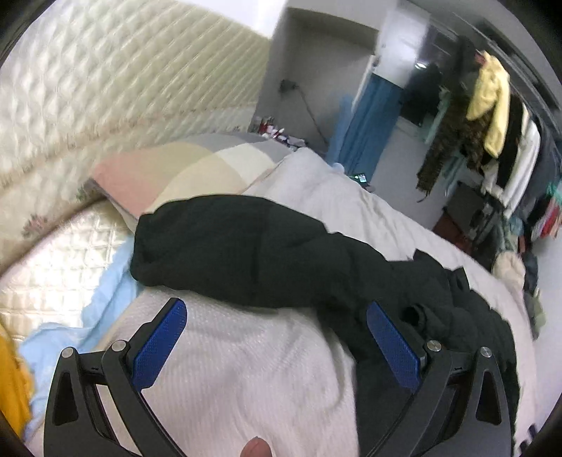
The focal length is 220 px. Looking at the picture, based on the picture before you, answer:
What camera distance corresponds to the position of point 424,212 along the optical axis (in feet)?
6.635

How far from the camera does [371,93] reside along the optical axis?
1.516 meters

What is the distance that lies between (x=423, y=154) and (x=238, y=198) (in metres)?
2.197

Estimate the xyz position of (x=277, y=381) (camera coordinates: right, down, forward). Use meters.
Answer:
(0.002, 0.174, 0.218)

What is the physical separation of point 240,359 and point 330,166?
0.948 metres

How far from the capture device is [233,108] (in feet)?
2.405

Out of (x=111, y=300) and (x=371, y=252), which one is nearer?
(x=111, y=300)

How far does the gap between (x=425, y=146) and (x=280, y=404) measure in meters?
2.331

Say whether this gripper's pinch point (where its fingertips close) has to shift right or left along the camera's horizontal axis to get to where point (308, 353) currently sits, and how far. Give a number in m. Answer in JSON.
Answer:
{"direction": "right", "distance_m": 0.042}

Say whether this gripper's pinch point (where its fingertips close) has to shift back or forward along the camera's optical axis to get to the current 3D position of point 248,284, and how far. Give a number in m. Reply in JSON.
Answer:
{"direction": "forward", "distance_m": 0.115}

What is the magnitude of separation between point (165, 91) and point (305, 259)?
1.766 ft

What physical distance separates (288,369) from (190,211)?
0.250 metres

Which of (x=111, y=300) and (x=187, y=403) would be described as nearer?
(x=187, y=403)

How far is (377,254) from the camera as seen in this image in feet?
1.133

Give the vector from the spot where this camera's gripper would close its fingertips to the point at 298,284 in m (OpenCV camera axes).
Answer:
(0.025, 0.020, 0.110)

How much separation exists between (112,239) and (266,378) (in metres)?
0.368

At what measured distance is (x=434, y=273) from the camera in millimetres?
433

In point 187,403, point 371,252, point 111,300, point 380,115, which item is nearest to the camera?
point 187,403

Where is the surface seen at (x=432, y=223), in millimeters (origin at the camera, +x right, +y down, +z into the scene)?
(1816, -155, 2030)

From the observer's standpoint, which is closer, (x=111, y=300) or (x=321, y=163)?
(x=111, y=300)

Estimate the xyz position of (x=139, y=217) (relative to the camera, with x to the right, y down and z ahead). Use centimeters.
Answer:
(-23.4, -3.2, 31.7)

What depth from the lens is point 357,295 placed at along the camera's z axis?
10.86 inches

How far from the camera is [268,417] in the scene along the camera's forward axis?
183 mm

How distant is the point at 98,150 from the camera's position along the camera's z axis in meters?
0.331

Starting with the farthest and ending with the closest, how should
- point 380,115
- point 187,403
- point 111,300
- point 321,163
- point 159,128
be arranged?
point 380,115, point 321,163, point 159,128, point 111,300, point 187,403

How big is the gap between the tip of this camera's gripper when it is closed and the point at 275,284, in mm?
114

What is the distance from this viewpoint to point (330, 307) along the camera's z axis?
0.250 metres
